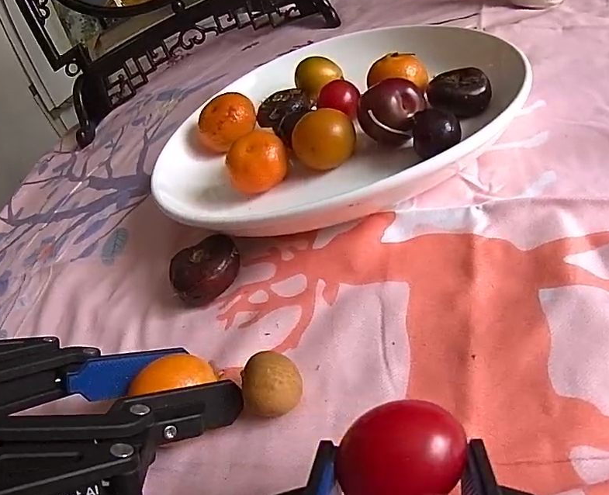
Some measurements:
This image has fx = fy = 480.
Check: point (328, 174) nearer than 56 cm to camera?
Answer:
yes
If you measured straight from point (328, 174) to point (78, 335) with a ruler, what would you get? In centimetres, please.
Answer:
18.5 cm
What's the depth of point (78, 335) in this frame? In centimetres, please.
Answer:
27.9 cm
